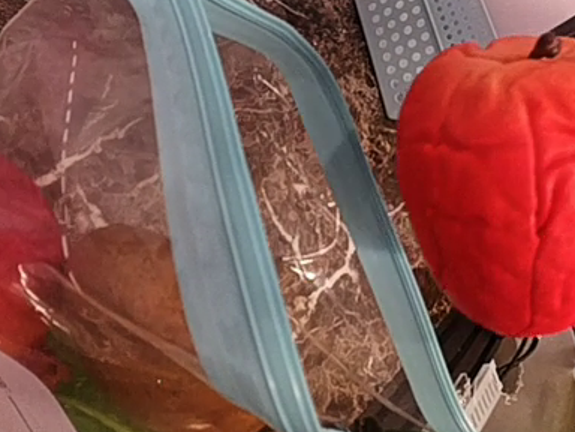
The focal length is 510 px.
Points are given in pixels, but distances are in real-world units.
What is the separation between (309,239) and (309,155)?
0.219ft

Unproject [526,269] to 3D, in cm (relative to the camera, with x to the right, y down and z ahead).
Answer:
(4.2, 1.0, 8.5)

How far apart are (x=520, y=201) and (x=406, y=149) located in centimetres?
2.5

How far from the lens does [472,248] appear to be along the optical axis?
8.9 cm

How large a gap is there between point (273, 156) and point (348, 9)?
23.1 centimetres

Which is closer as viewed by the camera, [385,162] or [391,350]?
[391,350]

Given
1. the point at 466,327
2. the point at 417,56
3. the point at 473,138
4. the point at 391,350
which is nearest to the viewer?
the point at 473,138

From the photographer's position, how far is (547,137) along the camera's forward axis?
75 mm

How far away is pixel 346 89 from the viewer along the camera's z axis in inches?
17.88

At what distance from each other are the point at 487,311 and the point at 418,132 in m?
0.038

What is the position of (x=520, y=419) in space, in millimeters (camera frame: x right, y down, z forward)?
(269, 248, 537)

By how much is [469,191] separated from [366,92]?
41.3 centimetres

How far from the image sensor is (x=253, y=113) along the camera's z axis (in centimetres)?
35.9

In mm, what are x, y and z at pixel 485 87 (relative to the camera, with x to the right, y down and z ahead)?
(34, -22, 81)

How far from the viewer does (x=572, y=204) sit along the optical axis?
7.7 centimetres

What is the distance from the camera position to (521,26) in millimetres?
693

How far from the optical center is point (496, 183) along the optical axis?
8.1cm

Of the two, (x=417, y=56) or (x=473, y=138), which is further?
(x=417, y=56)

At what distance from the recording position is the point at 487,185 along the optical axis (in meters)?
0.082

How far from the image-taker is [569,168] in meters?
0.075

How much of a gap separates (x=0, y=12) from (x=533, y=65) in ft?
0.870

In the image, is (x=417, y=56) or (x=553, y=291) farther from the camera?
(x=417, y=56)

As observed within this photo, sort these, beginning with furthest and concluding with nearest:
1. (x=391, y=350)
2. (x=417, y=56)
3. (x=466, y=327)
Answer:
(x=466, y=327) > (x=417, y=56) > (x=391, y=350)
